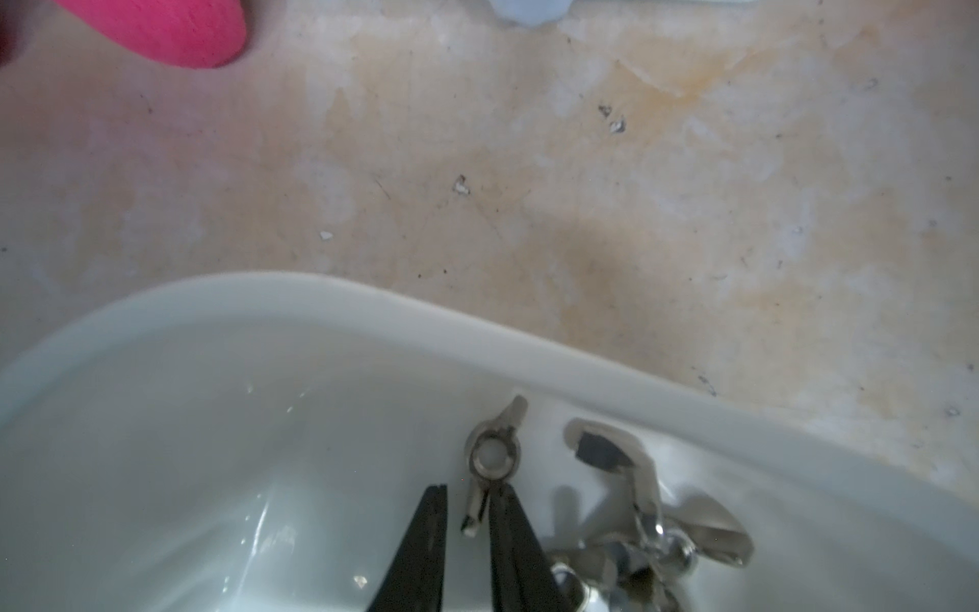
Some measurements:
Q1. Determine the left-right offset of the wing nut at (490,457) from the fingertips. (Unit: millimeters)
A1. 4 right

